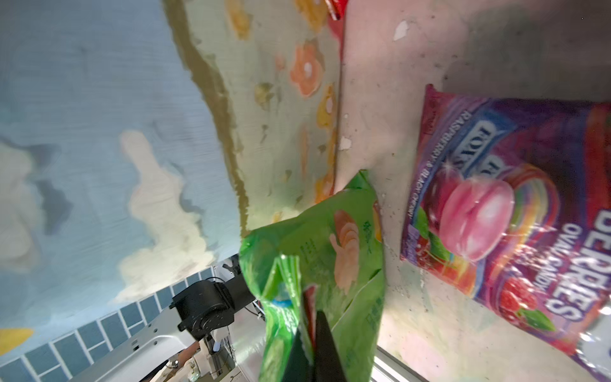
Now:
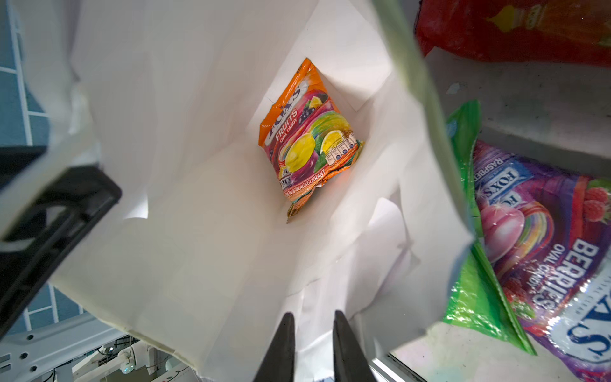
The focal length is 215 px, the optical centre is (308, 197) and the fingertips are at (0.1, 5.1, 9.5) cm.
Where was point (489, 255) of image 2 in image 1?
[475, 249]
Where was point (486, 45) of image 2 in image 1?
out of view
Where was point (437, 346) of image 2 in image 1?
[450, 354]
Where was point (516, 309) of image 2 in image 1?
[528, 319]
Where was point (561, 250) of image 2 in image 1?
[575, 233]
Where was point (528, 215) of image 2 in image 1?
[517, 185]
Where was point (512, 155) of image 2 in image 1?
[483, 101]
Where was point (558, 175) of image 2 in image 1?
[556, 115]
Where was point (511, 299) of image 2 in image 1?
[517, 305]
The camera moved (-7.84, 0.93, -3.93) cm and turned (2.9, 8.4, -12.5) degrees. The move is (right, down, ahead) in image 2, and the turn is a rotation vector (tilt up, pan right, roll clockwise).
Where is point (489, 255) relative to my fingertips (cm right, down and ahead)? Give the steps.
Same point in image 1: (475, 249)
Lens distortion: small
With the camera's turn undone = (475, 249) rotated by (-2.9, -8.4, 12.5) degrees = (417, 285)
Parallax in x = 417 - 489 = -72 px
Pixels from centre = 417 - 308 = 109 px
Depth = (focal length × move right - pixels from centre × move ahead) / parallax = (215 × (-7.84) - 109 × (-3.93)) / (-72) = (-1685.6 - (-428.37)) / (-72) = -1257.23 / (-72) = 17.5 cm
Right of the camera ≈ 14.8 cm
Down from the camera ≈ 4.4 cm
From the fingertips = (right, down, depth) - fingertips = (14.8, 4.4, 17.5) - (0.1, 5.1, 9.5) = (14.7, -0.7, 8.0) cm
Between the fingers? no
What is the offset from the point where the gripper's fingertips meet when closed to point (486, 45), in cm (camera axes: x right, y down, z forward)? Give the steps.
Same point in image 1: out of view, so can't triangulate
Depth by eye ≈ 17.6 cm
Right of the camera ≈ 14.6 cm
Down from the camera ≈ -11.7 cm
From the fingertips = (right, down, depth) - fingertips = (14.6, -11.7, 17.6) - (0.1, 5.1, 9.5) = (14.5, -16.8, 8.1) cm
Between the fingers? no
